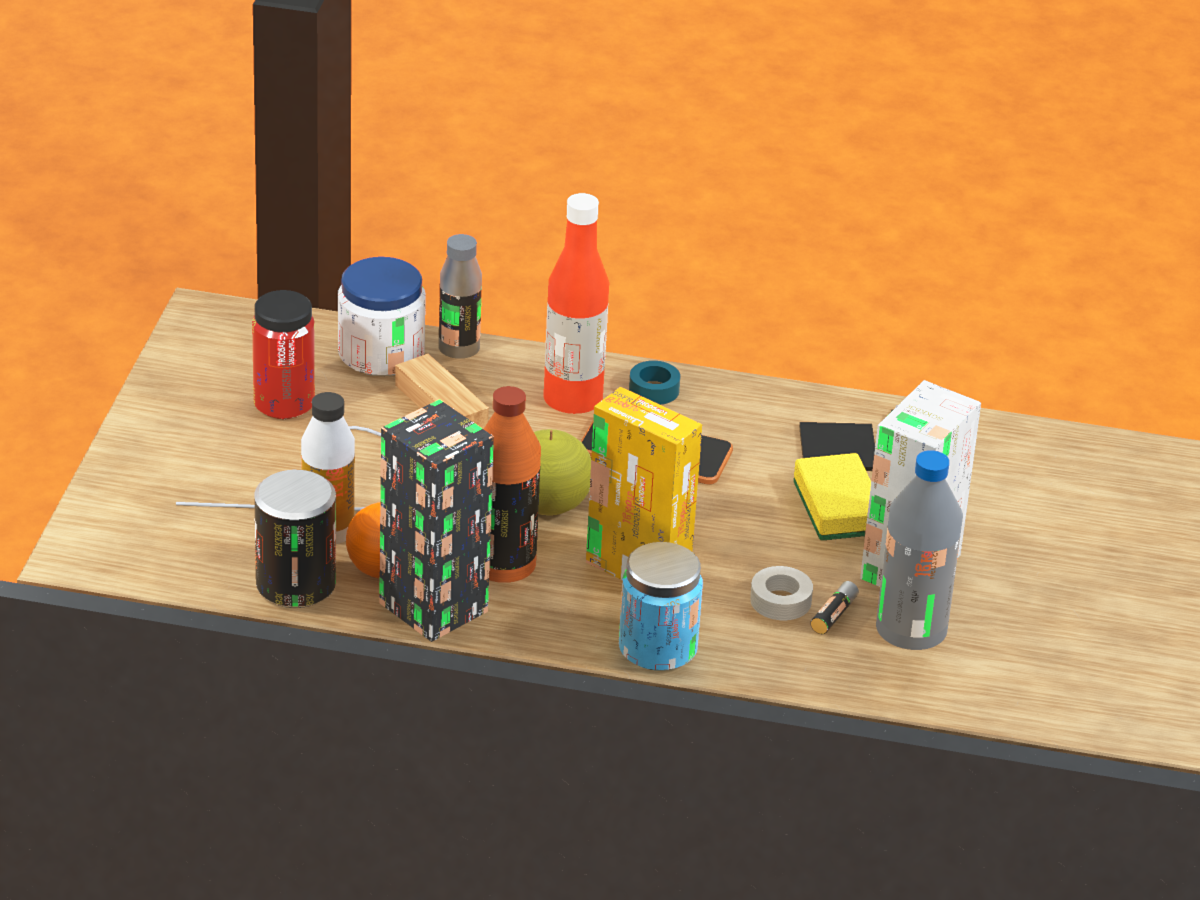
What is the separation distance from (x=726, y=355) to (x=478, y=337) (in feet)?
5.056

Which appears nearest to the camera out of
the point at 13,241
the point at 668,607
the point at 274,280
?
the point at 668,607

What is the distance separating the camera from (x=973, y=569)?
128.08 inches

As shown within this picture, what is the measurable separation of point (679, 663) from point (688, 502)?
0.152 meters

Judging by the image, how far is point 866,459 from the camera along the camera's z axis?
3.379 metres

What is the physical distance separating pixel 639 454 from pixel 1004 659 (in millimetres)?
385

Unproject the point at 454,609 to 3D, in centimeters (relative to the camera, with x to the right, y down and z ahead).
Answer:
(-13.3, 14.6, 313.0)

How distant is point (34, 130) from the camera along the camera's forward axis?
542.6cm

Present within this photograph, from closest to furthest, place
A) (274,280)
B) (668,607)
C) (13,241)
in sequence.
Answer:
(668,607)
(274,280)
(13,241)

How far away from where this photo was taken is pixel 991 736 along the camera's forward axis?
3061 mm

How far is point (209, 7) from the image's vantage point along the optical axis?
18.932 feet

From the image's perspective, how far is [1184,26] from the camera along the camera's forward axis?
19.258 feet

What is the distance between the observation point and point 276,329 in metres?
3.331

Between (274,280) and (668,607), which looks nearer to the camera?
(668,607)

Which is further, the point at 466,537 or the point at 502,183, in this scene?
the point at 502,183

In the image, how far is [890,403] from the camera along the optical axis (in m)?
3.468

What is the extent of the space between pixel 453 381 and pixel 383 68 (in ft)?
7.518

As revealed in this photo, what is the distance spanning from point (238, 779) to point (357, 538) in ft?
1.071

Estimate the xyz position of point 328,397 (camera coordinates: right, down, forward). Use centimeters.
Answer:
(-25.1, -4.9, 317.6)

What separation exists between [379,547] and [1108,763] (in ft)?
2.473

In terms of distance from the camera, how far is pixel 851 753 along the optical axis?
2772mm

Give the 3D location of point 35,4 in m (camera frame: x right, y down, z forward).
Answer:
(-0.947, -0.747, 5.752)
